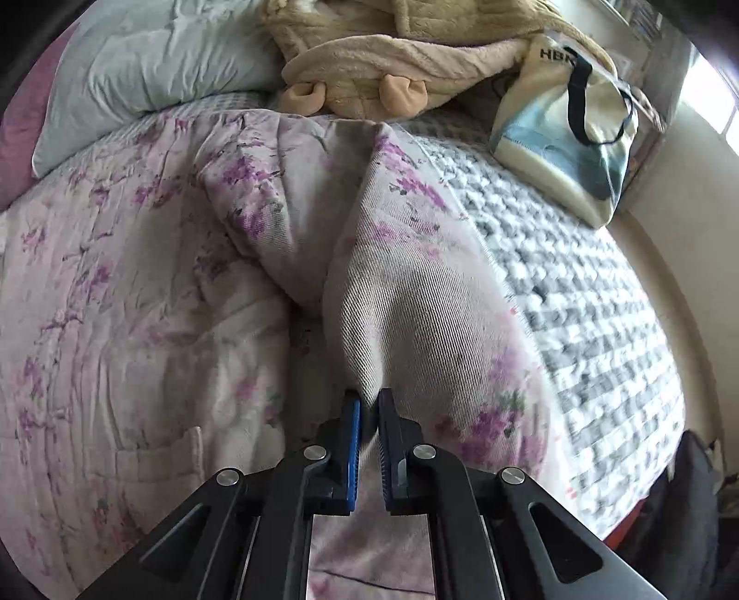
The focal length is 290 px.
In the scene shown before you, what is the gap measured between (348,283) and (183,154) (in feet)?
1.066

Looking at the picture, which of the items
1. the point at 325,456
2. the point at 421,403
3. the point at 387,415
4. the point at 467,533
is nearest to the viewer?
the point at 467,533

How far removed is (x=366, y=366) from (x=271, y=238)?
0.304 feet

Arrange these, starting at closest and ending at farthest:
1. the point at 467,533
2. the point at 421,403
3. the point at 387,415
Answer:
1. the point at 467,533
2. the point at 387,415
3. the point at 421,403

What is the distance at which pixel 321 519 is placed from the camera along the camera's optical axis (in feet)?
0.328

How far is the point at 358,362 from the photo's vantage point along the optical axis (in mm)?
112

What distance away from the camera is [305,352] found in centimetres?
16.8

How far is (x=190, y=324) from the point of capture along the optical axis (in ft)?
0.592

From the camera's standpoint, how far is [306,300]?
157 millimetres

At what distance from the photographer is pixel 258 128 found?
0.220 metres

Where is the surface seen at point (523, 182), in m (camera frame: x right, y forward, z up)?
(0.226, 0.341, 0.206)

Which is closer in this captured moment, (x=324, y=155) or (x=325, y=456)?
(x=325, y=456)

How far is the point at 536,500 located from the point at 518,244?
29.0 centimetres

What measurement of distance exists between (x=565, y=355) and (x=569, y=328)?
0.034m

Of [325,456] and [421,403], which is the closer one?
[325,456]

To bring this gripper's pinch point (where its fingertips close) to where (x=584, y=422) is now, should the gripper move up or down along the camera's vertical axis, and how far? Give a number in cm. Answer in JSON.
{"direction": "down", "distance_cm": 5.6}

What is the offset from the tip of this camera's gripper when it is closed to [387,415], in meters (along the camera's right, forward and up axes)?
(0.005, -0.033, 0.004)

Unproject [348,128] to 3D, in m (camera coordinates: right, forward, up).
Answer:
(-0.021, 0.226, 0.185)

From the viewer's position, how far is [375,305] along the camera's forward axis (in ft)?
0.398

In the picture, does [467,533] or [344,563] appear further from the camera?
[344,563]

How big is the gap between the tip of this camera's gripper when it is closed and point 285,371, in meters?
0.063

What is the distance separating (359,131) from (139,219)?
0.277 meters

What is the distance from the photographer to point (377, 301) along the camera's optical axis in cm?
12.2

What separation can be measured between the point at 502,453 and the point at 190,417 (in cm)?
17.5

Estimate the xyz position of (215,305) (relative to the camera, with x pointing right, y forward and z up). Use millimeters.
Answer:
(-105, 172, 11)

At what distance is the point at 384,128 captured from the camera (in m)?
0.204

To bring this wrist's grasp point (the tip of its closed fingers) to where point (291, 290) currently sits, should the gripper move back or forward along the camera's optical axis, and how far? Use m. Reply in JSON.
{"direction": "forward", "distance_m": 0.028}
